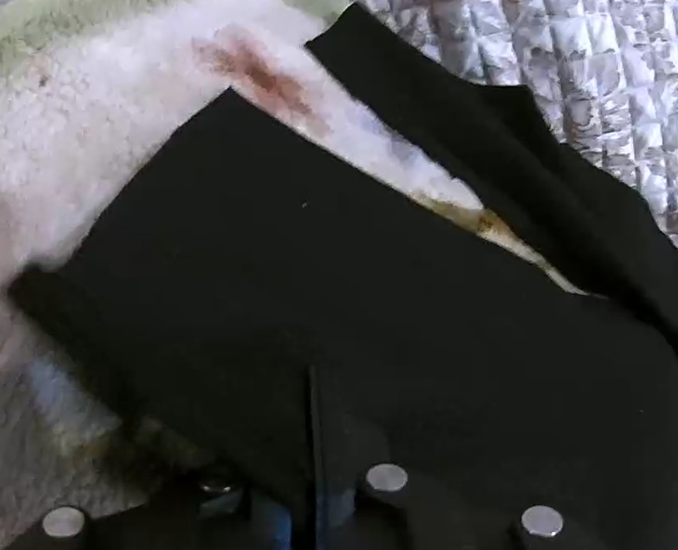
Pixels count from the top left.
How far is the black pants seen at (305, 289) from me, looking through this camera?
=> 5.7 inches.
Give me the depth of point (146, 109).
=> 6.0 inches.
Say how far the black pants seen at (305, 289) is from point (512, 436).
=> 3.3 inches.
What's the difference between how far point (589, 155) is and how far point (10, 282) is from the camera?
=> 11.0 inches.
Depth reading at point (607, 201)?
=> 11.7 inches.
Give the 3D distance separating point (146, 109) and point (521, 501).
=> 6.9 inches.
